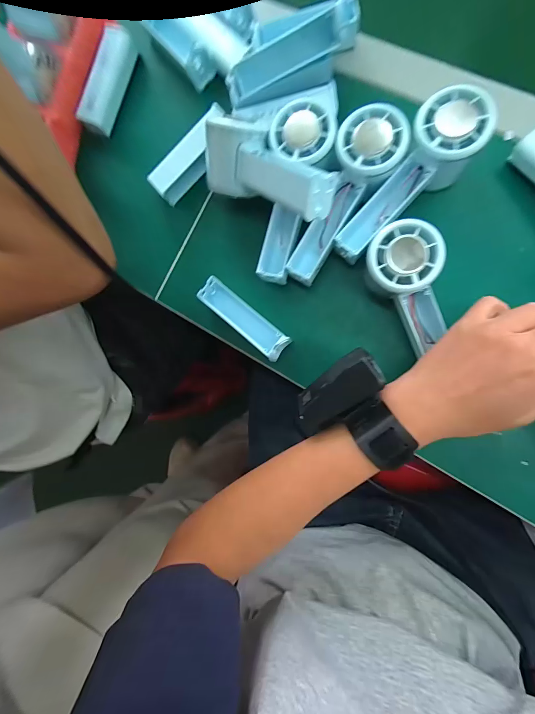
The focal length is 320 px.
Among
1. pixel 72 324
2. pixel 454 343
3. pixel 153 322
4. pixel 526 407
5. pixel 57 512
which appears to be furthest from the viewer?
pixel 57 512

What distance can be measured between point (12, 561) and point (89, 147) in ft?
2.519

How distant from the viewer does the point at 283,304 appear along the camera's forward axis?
1.103 ft

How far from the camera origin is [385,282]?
261 millimetres

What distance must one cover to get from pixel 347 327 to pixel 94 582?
0.532 metres

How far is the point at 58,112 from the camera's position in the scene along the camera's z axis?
0.347m

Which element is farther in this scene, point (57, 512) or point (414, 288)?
point (57, 512)

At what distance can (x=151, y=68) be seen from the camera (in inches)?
14.86

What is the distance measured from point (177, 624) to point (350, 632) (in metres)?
0.162

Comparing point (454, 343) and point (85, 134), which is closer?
point (454, 343)

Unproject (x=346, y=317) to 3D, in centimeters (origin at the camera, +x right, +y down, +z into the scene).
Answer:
(8.1, -4.1, 32.7)

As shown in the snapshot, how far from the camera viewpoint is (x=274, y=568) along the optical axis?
36.4 cm

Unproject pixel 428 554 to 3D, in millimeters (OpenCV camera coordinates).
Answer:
(188, 230, 372)

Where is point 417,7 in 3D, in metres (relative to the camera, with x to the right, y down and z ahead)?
(0.393, -0.918, 0.840)

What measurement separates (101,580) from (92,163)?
0.593m

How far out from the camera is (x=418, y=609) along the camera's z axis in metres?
0.298

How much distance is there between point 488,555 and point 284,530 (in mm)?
277

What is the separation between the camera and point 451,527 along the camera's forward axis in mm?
375

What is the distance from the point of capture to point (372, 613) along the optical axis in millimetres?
296

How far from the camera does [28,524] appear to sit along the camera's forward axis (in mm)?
675

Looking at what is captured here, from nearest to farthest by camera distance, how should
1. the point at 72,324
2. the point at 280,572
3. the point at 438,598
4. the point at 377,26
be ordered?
1. the point at 438,598
2. the point at 280,572
3. the point at 72,324
4. the point at 377,26

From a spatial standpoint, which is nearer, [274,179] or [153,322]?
[274,179]

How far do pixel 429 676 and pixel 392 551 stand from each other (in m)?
0.100
